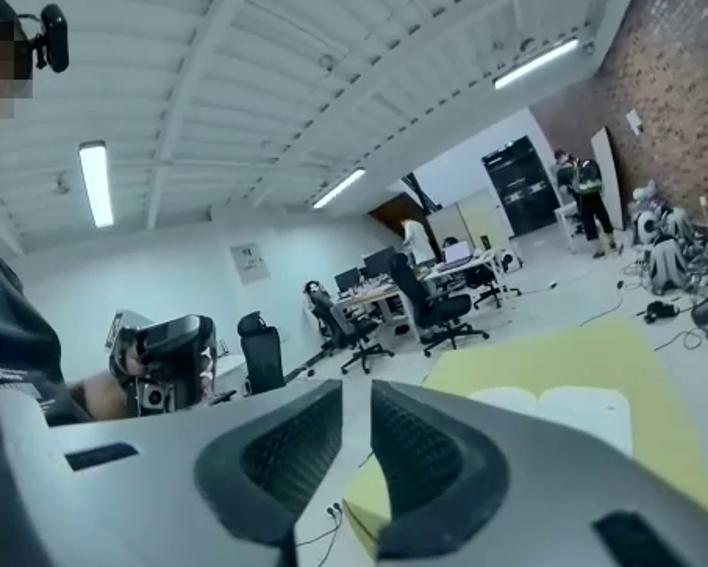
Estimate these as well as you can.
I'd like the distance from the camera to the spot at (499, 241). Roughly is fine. 531 centimeters.
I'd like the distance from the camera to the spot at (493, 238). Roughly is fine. 538 centimeters.
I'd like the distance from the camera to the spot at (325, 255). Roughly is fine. 465 centimeters.
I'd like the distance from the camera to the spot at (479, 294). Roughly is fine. 344 centimeters.
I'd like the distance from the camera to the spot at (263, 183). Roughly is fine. 318 centimeters.
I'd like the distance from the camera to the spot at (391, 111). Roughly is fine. 270 centimeters.
